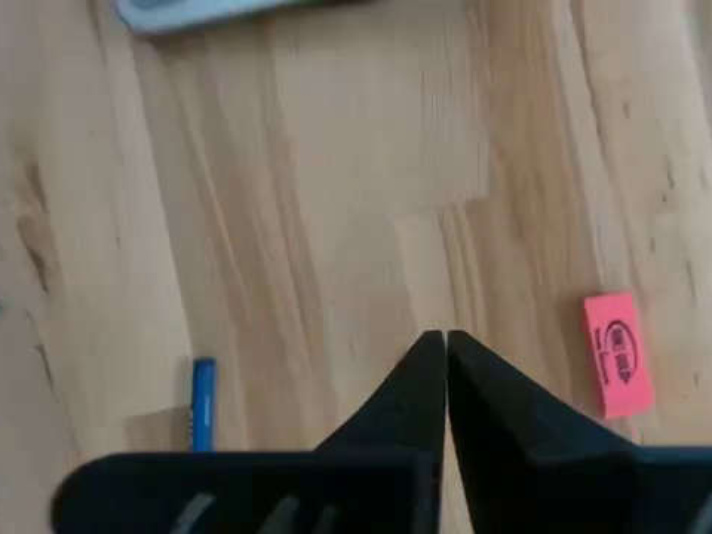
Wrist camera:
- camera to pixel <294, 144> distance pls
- 0.192m.
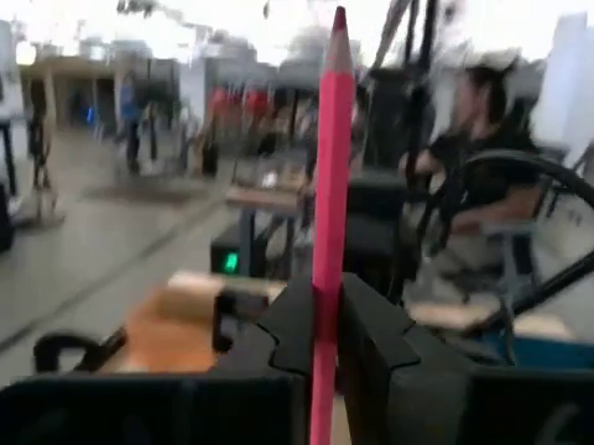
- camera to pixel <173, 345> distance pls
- 0.555m.
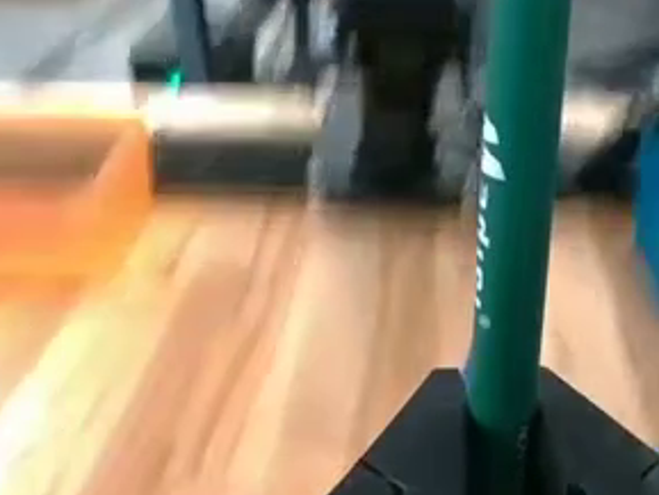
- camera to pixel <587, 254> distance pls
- 0.462m.
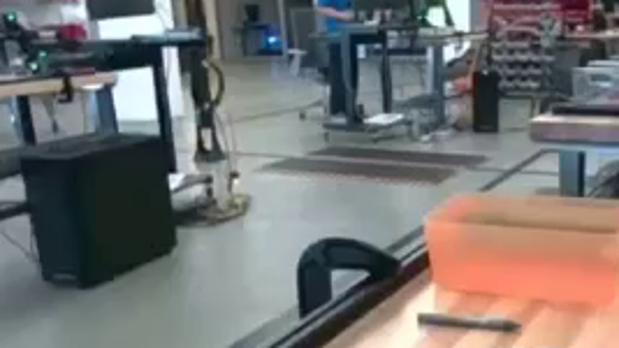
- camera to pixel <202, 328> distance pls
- 2.945m.
